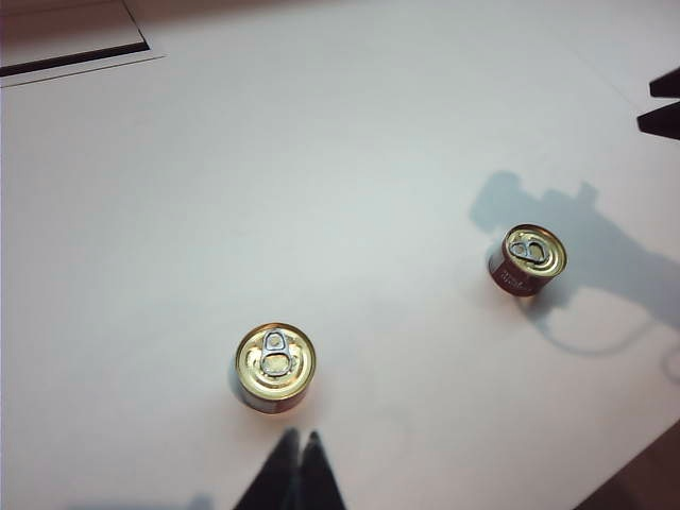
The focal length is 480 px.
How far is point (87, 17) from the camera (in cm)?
52.9
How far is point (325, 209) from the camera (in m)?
0.446
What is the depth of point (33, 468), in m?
0.301
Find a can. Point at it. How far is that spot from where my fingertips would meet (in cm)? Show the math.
Where the fingertips would meet: pixel (301, 449), depth: about 9.5 cm
Can: pixel (274, 360), depth: about 29.3 cm
Forward = object depth - fingertip depth = 29.3 - 9.5 = 19.8 cm
Right of the fingertips: about -3.6 cm
Down from the fingertips: about 2.5 cm
Distance = sqrt(forward^2 + right^2 + down^2) = sqrt(19.8^2 + (-3.6)^2 + 2.5^2) = 20.3 cm
